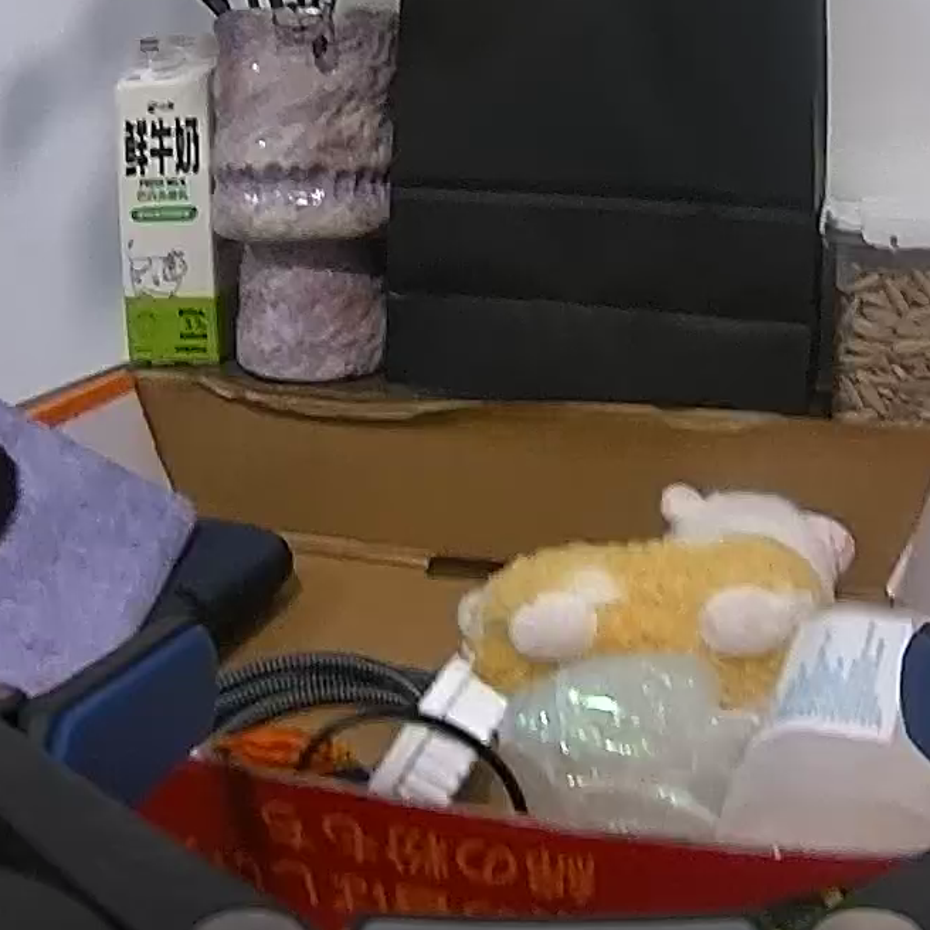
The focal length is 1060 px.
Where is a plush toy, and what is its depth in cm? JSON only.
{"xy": [744, 567], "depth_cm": 28.0}
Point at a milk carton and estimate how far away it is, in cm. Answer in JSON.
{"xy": [162, 99], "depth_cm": 68.2}
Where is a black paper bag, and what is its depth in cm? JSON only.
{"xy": [611, 68], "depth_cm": 57.7}
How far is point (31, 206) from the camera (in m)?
0.86
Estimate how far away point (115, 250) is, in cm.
84.2
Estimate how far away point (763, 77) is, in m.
0.55
